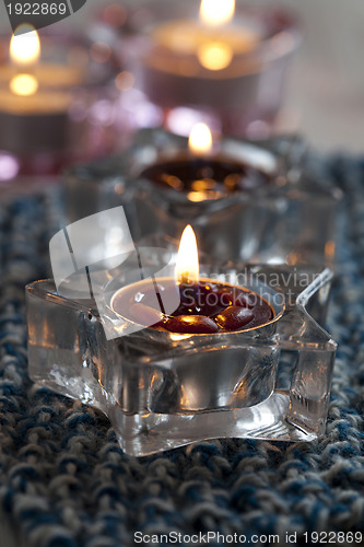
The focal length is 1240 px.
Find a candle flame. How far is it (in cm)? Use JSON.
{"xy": [187, 258], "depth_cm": 30.2}
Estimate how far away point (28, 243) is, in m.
0.397
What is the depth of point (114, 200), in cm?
38.8
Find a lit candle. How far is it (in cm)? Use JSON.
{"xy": [192, 300], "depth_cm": 29.5}
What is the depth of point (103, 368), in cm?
29.3
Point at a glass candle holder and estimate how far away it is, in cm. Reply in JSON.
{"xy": [188, 363], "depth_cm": 27.7}
